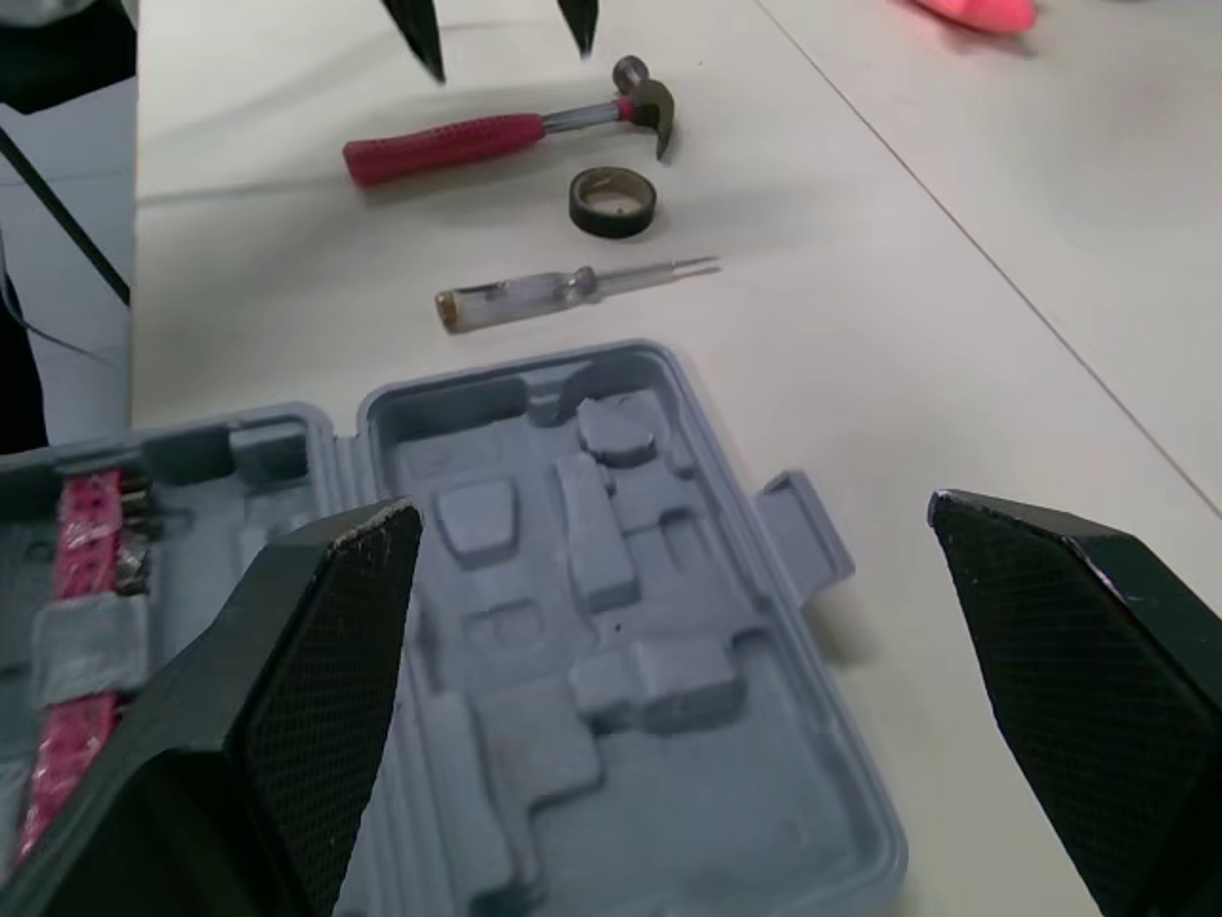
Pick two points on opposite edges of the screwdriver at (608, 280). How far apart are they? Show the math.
Actual size: about 12.9 cm
Edge pixels: (439, 314), (716, 259)
Size in pixels = sqrt((716 - 439)^2 + (314 - 259)^2) = 282 px
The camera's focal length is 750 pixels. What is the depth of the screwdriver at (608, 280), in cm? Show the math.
Depth = focal length * actual size / size in pixels = 750 * 12.9 / 282 = 34.3 cm
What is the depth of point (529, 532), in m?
0.252
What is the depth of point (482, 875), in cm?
18.4
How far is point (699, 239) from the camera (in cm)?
35.3
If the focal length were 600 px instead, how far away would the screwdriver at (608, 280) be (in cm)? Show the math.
Depth = focal length * actual size / size in pixels = 600 * 12.9 / 282 = 27.4 cm
